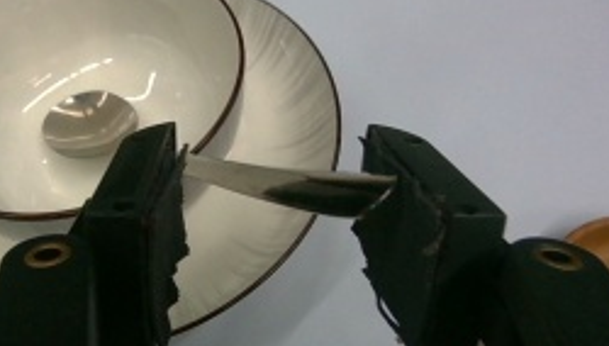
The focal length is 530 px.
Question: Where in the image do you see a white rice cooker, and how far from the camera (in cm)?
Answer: Can't see any white rice cooker

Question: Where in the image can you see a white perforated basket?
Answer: Not in the image

